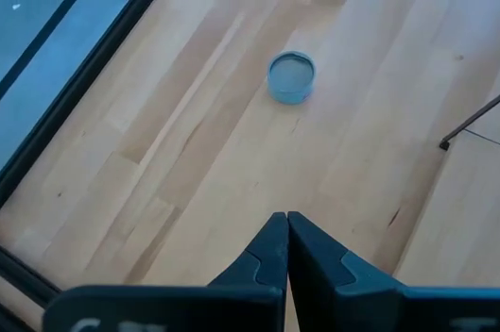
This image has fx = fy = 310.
> need width of the smaller grey-topped can at (291,71)
I need it in inches. Digits only.
2.5
> Estimate depth: the smaller grey-topped can at (291,71). I need it in inches. Digits only.
16.4
